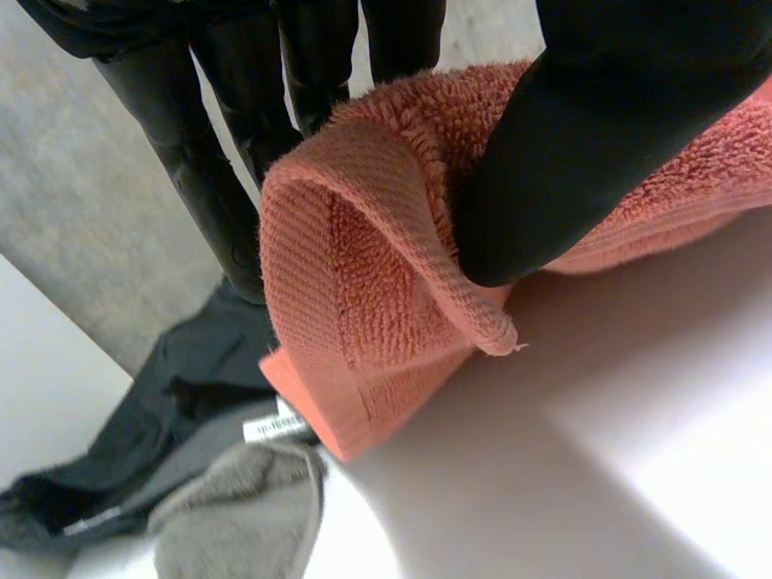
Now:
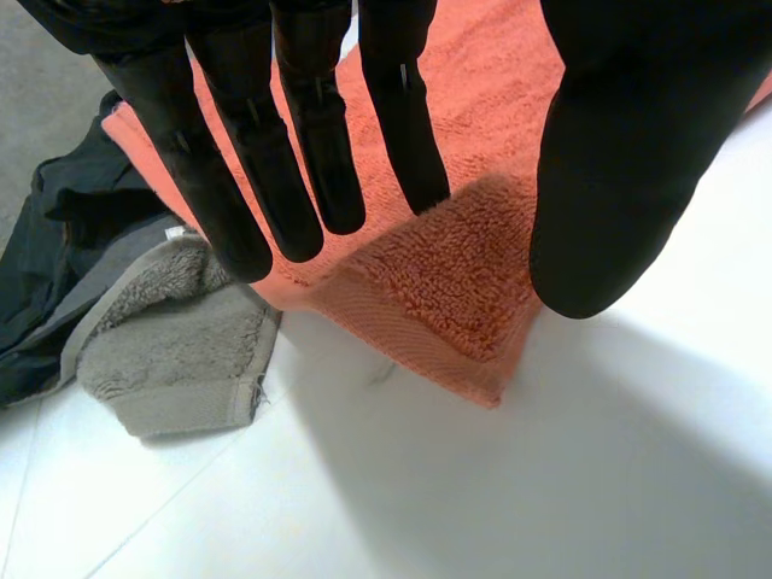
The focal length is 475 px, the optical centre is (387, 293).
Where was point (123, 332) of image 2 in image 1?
[195, 517]
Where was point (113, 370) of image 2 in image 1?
[179, 565]
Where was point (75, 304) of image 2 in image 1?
[166, 478]
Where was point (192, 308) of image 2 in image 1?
[253, 501]
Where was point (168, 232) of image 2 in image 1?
[245, 431]
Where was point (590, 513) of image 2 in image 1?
out of view
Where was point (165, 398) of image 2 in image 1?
out of view
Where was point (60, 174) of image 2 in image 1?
[180, 351]
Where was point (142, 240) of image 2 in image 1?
[226, 431]
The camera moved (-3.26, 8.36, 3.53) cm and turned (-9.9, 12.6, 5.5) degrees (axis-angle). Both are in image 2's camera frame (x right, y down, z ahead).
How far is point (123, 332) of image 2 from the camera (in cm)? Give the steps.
Same point in image 1: (195, 517)
Lens distortion: small
Without the rotation = (195, 517) rotated by (9.9, -12.6, -5.5) degrees = (100, 465)
Shift in y = 465 − 332 = 133 px
Pixels from centre = 465 − 293 = 172 px
Depth = (focal length × move down − pixels from centre × move ahead) ÷ shift = (475 × 8.36 − 172 × 3.53) ÷ 133 = (3971 − 607.16) ÷ 133 = 3363.84 ÷ 133 = 25.3 cm
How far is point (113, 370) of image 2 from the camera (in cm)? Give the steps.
Same point in image 1: (179, 565)
Lens distortion: small
Without the rotation = (179, 565) rotated by (9.9, -12.6, -5.5) degrees = (91, 513)
Shift in y = 513 − 370 = 143 px
Pixels from centre = 513 − 293 = 220 px
Depth = (focal length × move down − pixels from centre × move ahead) ÷ shift = (475 × 8.36 − 220 × 3.53) ÷ 143 = (3971 − 776.6) ÷ 143 = 3194.4 ÷ 143 = 22.3 cm
